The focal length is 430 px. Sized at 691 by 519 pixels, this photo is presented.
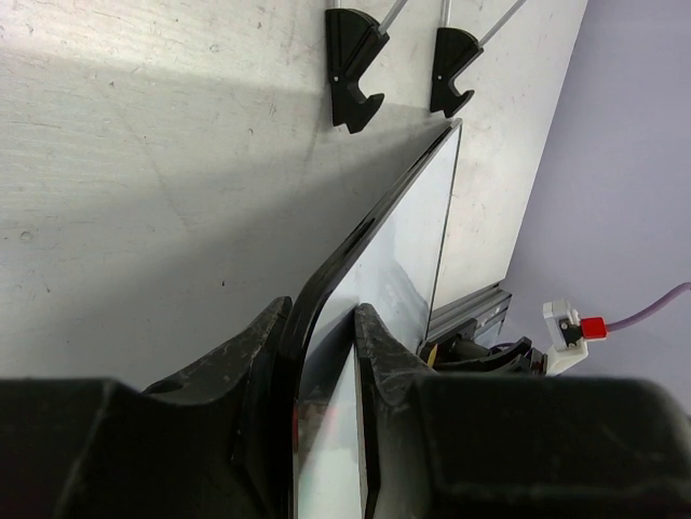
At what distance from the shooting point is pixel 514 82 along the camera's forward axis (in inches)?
21.29

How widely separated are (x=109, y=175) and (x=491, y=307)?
2.398 ft

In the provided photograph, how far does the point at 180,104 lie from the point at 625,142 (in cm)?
77.0

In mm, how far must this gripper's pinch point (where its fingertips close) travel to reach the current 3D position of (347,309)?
9

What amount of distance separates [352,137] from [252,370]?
26.3 cm

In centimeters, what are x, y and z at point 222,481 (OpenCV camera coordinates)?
(-1.8, 3.4, 6.6)

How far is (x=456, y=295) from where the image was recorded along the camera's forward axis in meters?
0.625

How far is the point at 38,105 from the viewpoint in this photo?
0.163m

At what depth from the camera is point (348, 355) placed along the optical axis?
15.6 cm

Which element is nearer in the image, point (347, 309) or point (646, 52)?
point (347, 309)

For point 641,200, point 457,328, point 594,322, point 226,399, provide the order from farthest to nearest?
point 641,200 > point 457,328 > point 594,322 > point 226,399

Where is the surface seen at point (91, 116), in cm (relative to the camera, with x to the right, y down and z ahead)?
(-10.5, -6.3, 17.9)

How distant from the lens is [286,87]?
256 mm

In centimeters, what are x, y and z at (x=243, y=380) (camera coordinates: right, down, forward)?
(-1.8, 2.2, 8.0)

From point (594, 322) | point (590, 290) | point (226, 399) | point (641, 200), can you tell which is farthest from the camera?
point (590, 290)

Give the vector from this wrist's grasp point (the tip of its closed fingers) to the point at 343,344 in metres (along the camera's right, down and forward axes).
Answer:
(0.008, 0.012, 0.001)

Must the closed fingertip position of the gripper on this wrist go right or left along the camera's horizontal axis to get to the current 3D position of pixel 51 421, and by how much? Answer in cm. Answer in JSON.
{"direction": "left", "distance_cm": 1.7}

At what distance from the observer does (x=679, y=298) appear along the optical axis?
2.293 ft

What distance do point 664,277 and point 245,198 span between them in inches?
29.85

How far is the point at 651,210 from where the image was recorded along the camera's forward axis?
0.704m

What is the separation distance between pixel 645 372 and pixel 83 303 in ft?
2.880

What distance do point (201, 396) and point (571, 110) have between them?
86.6cm

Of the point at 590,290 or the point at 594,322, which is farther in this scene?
the point at 590,290

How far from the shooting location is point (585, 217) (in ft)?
2.505

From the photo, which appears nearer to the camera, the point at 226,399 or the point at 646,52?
the point at 226,399

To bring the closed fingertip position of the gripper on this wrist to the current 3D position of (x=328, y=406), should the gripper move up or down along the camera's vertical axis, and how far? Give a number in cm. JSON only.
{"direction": "down", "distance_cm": 3.0}

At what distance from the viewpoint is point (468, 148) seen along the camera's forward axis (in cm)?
49.1
